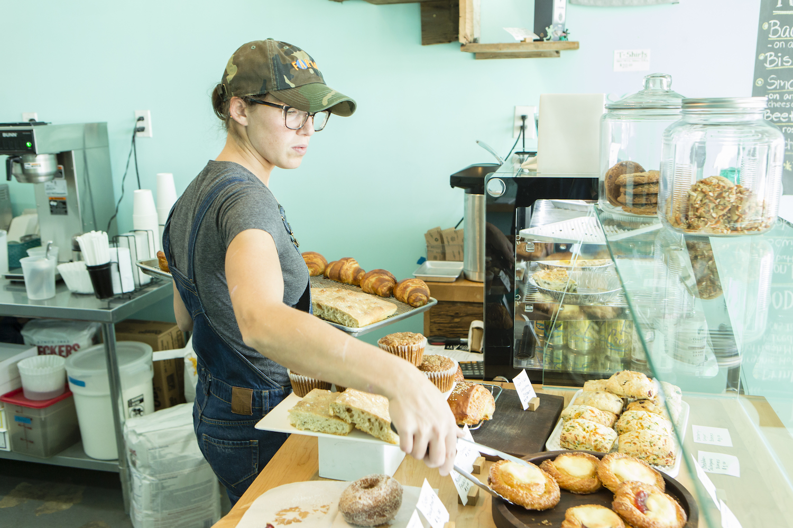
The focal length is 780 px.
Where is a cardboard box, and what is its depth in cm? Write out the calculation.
Position in the image: (163, 367)
Edge pixels: (143, 320), (179, 403)
Apparent span = √((179 - 143)² + (403 - 320)²) = 90 px
True span ≈ 32.8 cm
Distance = focal length · true span / apparent span = 780 · 32.8 / 90 = 284.3 cm
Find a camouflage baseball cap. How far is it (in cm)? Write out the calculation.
Position in the image: (282, 78)
Edge pixels: (229, 61), (354, 102)
Apparent span = √((354 - 229)² + (102 - 61)²) = 132 px
True span ≈ 24.6 cm
Distance = focal length · true span / apparent span = 780 · 24.6 / 132 = 145.4 cm
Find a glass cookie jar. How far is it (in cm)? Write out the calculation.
Position in the image: (636, 147)
Edge pixels: (618, 213), (655, 74)
Apparent span = √((655 - 618)² + (213 - 74)²) = 144 px
True span ≈ 27.7 cm
Distance = focal length · true span / apparent span = 780 · 27.7 / 144 = 150.0 cm
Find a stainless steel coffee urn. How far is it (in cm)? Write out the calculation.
Position in the image: (474, 217)
Edge pixels: (474, 165), (474, 280)
Apparent span = 280 - 165 = 115 px
True span ≈ 36.1 cm
Distance = focal length · true span / apparent span = 780 · 36.1 / 115 = 244.9 cm
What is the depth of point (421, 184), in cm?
285.0
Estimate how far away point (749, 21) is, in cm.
248.8
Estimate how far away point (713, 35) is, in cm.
251.5
